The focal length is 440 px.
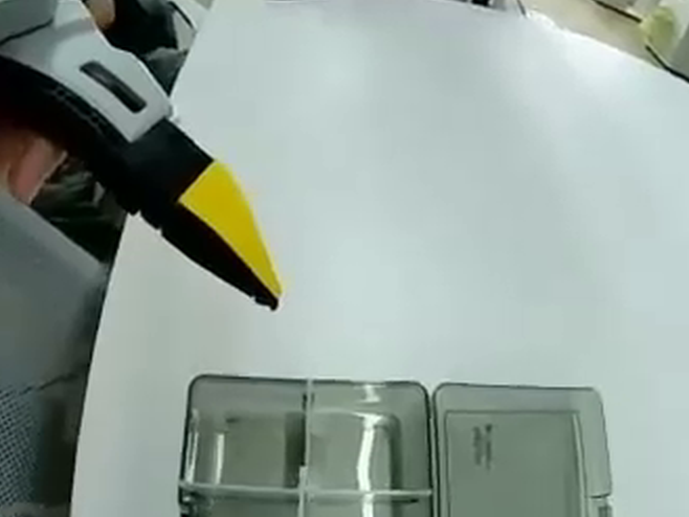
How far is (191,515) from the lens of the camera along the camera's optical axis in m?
0.17

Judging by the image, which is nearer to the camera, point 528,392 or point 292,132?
point 528,392

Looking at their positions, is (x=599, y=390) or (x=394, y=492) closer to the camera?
(x=394, y=492)

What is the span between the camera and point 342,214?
325 millimetres

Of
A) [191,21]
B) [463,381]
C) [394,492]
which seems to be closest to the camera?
[394,492]

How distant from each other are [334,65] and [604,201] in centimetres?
30.7

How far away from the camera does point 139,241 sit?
11.70 inches

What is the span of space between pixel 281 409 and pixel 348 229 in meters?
0.14

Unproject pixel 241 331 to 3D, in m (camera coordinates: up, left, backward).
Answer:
(-0.045, 0.063, -0.264)

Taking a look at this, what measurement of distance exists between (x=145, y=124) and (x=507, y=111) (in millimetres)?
413

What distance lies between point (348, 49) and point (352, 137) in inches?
6.72

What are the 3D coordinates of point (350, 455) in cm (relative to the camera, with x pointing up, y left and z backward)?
(-10.8, -0.5, -22.7)

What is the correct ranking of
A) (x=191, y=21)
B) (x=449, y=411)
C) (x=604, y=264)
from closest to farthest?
(x=449, y=411), (x=604, y=264), (x=191, y=21)

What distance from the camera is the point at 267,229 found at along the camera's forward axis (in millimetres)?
312

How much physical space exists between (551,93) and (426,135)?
230mm

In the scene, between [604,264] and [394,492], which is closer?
[394,492]

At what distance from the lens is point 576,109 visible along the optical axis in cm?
47.4

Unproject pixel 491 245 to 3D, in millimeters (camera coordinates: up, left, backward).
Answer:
(13, -112, -325)

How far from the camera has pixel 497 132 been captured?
1.349 feet

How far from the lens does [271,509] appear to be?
0.670 ft

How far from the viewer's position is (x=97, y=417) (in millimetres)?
221

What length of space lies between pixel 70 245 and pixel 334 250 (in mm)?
182

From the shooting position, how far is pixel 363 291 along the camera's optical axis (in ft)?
0.95
